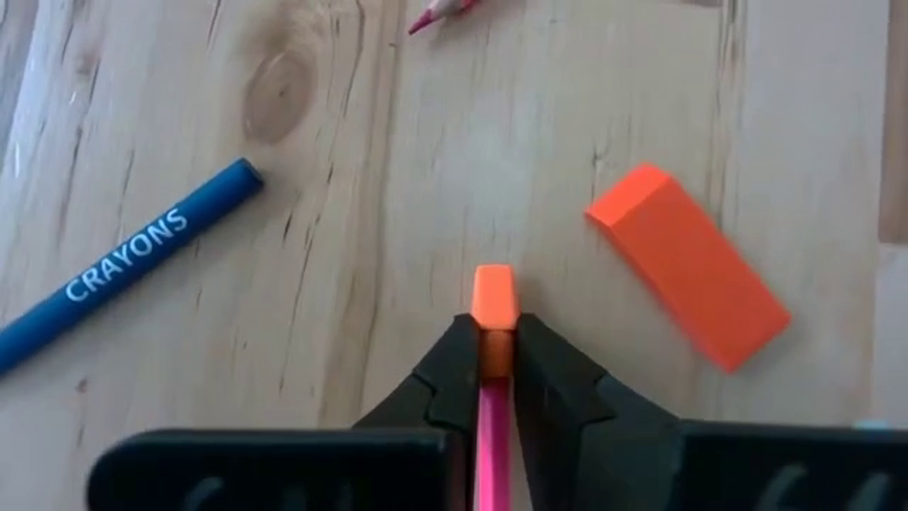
In the real world, the longest dimension of the orange eraser is about 4.4cm.
To grasp the orange eraser, the gripper must open about 1.9cm.
From the look of it, the blue crayon is 9.1cm from the camera.
